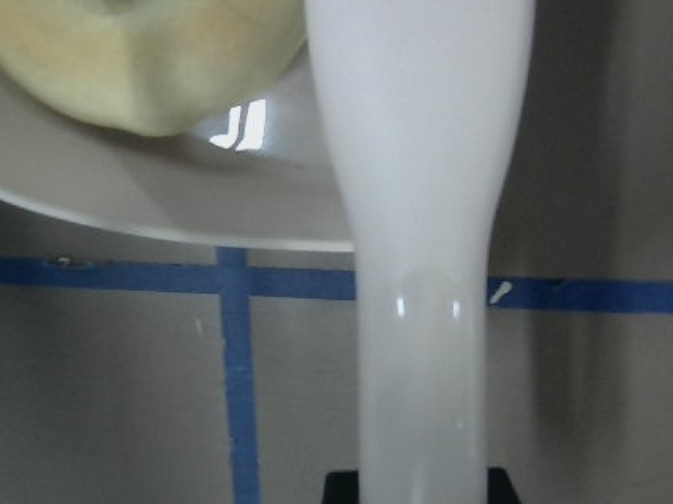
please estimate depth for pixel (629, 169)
approximately 7.7 in
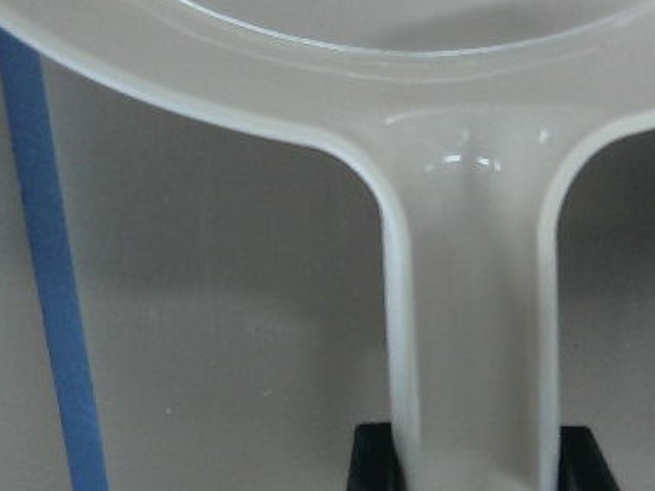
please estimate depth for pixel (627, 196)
approximately 8.1 in
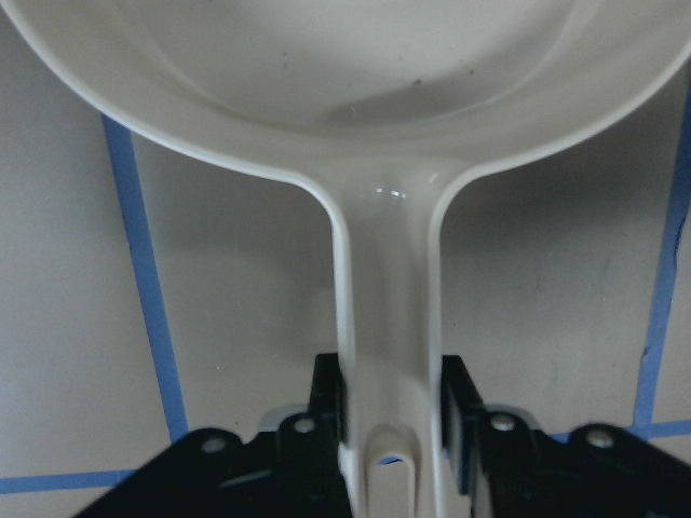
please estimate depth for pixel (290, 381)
approximately 9.6 in
